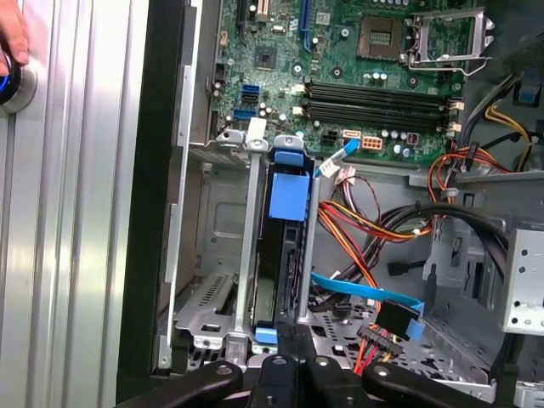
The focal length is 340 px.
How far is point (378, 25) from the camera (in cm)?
33.0
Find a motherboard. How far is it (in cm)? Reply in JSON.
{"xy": [316, 67], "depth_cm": 33.4}
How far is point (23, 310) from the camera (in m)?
0.365
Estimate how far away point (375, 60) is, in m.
0.334
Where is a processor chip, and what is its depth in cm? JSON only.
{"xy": [380, 34], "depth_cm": 33.1}
